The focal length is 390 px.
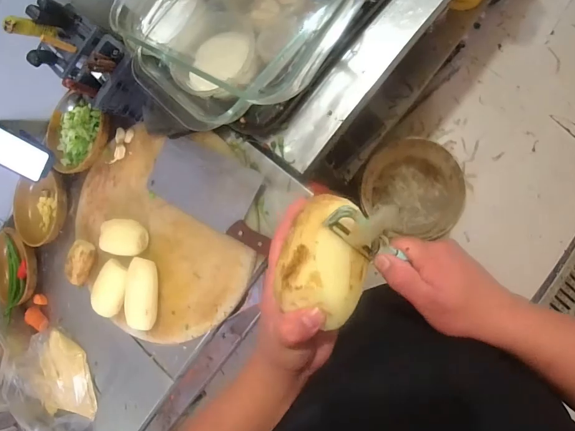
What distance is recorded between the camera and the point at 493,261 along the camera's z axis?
49.61 inches

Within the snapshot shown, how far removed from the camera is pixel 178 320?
67.9cm

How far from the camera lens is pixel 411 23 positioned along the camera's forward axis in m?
0.64

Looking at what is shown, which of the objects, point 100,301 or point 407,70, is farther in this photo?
point 407,70

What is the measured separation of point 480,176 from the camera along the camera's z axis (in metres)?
1.31

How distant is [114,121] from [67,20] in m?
0.25

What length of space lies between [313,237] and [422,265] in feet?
0.31

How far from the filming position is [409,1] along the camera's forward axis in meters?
0.63

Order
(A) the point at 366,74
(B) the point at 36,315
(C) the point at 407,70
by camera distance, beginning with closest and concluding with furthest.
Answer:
(A) the point at 366,74 → (B) the point at 36,315 → (C) the point at 407,70

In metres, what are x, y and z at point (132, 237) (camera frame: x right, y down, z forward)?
(-0.289, 0.040, 0.672)

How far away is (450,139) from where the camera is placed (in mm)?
1356

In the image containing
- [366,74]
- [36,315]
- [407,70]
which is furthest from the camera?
[407,70]

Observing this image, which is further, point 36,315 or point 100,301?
point 36,315

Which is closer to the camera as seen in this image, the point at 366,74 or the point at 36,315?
the point at 366,74

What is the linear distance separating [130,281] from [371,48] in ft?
2.01

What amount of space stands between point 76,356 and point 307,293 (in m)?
0.74

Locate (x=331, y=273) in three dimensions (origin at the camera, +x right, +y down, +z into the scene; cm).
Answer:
(3.2, 4.3, 27.9)

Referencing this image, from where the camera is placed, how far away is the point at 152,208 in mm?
705

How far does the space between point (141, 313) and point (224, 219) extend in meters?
0.23

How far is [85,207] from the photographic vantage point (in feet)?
2.48

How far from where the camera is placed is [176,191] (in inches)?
27.12

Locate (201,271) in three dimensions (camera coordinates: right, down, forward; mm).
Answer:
(-155, 99, 669)

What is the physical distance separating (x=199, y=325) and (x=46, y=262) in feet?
1.53
